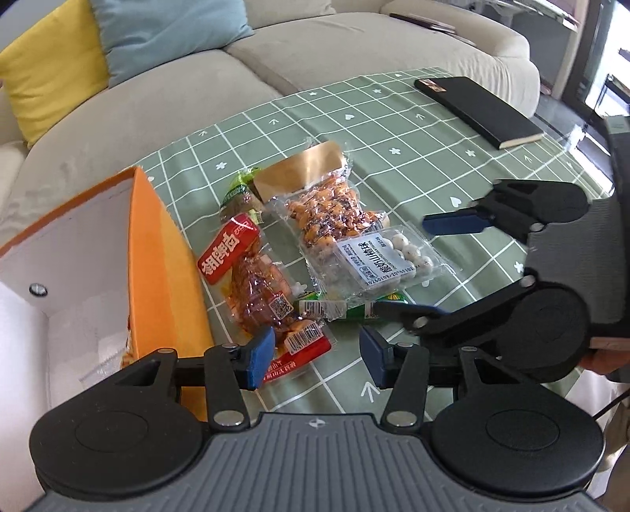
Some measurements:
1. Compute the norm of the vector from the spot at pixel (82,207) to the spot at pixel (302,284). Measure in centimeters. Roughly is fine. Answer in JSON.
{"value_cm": 19}
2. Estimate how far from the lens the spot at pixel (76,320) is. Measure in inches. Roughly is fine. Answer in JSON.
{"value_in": 9}
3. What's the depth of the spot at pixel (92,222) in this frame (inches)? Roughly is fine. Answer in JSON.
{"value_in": 7}
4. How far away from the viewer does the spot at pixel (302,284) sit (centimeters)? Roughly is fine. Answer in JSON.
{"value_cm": 24}
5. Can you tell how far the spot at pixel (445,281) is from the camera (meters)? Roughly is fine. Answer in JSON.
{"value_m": 0.23}
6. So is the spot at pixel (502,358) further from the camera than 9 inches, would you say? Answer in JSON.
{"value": false}
